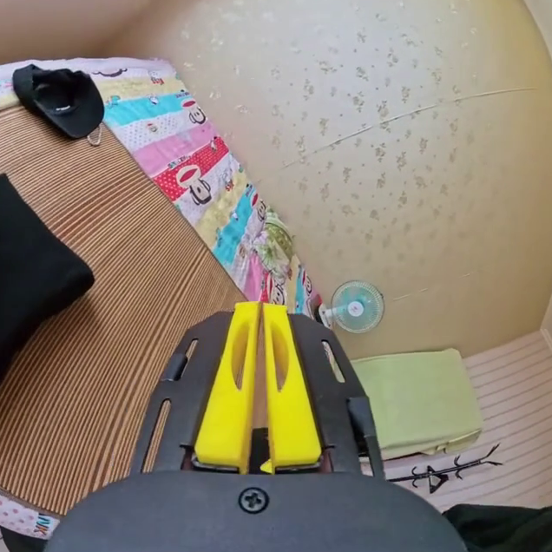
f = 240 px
1. Would a small pan to the left move the pale green cloth at [422, 404] closer to the edge of the picture?
yes
2. If the photo were rotated 360 degrees, which side would the pale green cloth at [422, 404] end up on, right or left?
right
